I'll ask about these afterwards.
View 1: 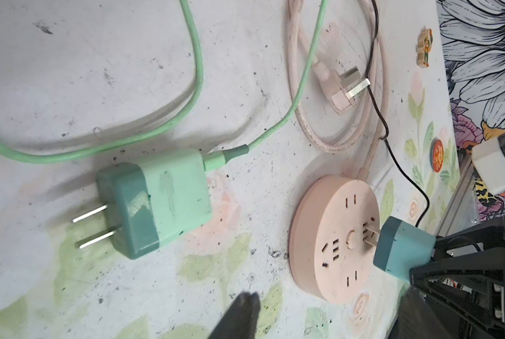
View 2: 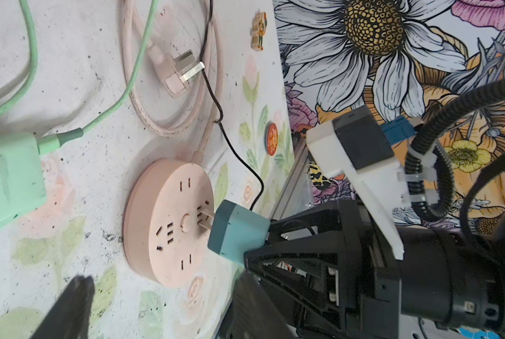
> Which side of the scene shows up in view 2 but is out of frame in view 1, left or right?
right
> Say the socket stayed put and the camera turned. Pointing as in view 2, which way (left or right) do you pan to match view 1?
left
